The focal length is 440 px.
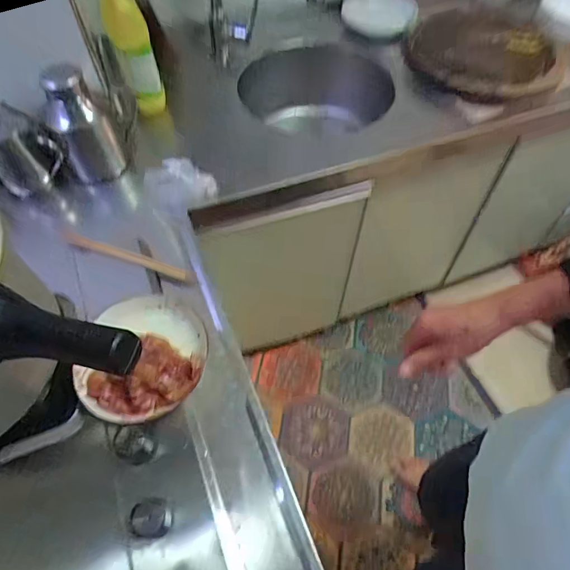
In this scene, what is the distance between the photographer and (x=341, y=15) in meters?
1.178

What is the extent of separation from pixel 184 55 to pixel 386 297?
3.170 feet

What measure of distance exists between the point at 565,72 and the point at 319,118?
1.881ft

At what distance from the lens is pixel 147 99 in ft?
3.004

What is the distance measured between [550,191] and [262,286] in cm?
92.2

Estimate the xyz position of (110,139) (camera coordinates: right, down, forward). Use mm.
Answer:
(-320, -267, 809)

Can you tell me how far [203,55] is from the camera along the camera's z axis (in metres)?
0.990

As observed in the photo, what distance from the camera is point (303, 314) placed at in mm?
1492

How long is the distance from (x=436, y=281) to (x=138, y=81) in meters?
1.128

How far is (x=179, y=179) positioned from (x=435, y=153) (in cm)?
55.1

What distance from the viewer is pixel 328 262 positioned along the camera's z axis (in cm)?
131.9

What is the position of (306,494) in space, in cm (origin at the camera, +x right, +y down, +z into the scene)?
(6.3, 60.9, 127.8)

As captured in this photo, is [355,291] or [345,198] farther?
[355,291]

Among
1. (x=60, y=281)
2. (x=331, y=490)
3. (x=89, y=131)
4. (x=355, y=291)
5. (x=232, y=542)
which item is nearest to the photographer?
(x=232, y=542)

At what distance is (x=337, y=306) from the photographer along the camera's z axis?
149.7 cm

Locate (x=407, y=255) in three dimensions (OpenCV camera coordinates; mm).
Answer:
(382, -92, 1373)

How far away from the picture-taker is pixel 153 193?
803 millimetres

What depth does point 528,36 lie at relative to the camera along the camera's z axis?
0.983 meters

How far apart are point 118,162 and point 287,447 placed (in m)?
0.942

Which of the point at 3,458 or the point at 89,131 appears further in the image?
the point at 89,131

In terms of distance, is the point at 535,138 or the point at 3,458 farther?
the point at 535,138

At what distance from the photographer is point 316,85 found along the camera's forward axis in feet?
3.851

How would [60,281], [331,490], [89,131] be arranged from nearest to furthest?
[89,131] → [60,281] → [331,490]
